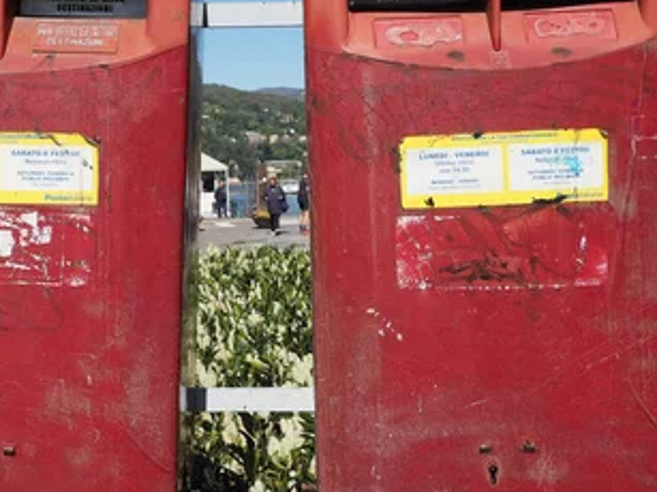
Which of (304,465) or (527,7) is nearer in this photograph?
(527,7)

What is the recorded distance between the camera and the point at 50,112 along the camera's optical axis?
216 centimetres

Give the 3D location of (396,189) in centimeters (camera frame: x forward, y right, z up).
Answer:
(214, 13, 11)

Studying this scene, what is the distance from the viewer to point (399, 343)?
216 cm

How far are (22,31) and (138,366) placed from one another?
718 millimetres

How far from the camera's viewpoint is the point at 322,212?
2.18m

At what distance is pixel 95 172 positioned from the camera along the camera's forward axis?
7.11 ft

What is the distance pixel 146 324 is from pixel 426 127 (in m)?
0.66

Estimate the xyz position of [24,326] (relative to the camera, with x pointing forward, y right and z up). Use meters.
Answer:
(2.16, -0.59, -0.16)

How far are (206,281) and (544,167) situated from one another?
4556 millimetres

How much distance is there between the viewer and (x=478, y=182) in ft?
7.01

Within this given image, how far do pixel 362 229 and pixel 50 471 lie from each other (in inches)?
30.5

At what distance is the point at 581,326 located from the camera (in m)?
2.14

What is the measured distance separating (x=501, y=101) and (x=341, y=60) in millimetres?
314

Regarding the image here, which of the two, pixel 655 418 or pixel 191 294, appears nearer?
pixel 655 418

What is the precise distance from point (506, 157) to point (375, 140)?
25 centimetres

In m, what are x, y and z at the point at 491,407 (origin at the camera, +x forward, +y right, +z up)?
(2.16, 0.31, -0.31)

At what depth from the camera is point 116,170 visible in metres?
2.17

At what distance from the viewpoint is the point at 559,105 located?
2.13 m

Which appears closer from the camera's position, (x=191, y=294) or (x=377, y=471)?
(x=377, y=471)

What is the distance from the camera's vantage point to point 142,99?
217 cm
